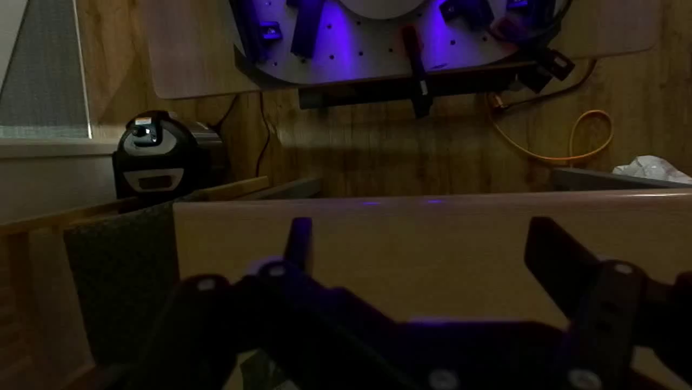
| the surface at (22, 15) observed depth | 58.5 in |
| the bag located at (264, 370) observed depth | 18.2 in |
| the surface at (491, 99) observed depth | 50.2 in |
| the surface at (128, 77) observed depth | 57.2 in |
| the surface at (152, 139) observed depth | 46.5 in |
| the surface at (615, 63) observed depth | 48.0 in |
